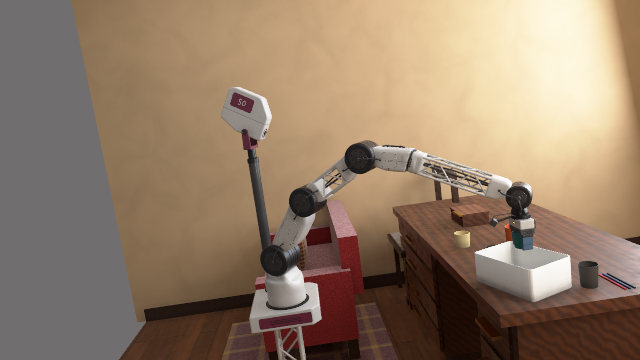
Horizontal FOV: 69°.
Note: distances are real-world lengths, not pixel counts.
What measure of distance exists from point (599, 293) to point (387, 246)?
2.35 metres

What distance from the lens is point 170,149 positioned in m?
3.85

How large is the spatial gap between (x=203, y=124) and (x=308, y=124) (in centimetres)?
86.0

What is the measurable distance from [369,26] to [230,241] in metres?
2.12

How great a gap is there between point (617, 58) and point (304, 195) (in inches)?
131.35

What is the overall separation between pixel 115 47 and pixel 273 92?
4.243 ft

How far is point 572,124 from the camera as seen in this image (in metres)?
3.97

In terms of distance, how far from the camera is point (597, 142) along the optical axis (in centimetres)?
400.4

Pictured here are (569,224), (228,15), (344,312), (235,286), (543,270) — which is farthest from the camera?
(235,286)

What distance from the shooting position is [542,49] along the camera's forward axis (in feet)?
12.69

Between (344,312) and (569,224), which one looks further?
(344,312)

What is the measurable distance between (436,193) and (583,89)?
4.991 ft

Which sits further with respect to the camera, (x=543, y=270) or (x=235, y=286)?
(x=235, y=286)

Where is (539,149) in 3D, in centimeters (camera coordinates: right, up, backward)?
(187.4, 26.0, -398.9)

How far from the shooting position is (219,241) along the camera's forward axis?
13.041ft

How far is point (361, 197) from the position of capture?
3977mm

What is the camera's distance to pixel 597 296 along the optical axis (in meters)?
1.73

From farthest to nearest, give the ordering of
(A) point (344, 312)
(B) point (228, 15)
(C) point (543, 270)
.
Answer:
(B) point (228, 15)
(A) point (344, 312)
(C) point (543, 270)

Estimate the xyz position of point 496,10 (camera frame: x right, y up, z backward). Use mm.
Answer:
(1438, 1381, -3806)

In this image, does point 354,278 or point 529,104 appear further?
point 529,104

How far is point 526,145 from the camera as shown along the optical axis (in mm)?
3979

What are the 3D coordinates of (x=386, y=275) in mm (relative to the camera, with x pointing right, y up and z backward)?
(580, -832, -4072)

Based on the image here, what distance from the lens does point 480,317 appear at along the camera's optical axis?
2.05m
